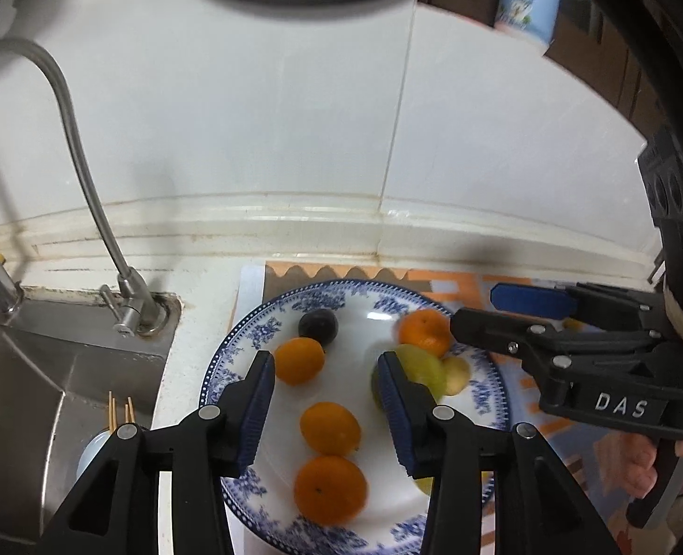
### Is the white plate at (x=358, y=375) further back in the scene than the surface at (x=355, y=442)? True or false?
true

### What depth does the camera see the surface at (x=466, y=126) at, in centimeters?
about 21.7 centimeters

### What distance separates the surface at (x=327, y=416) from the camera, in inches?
about 5.9 inches

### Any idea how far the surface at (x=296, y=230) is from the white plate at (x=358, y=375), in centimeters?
about 14.7 centimeters

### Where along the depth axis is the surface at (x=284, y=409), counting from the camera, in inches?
about 6.8 inches

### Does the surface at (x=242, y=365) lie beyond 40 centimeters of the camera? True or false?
false

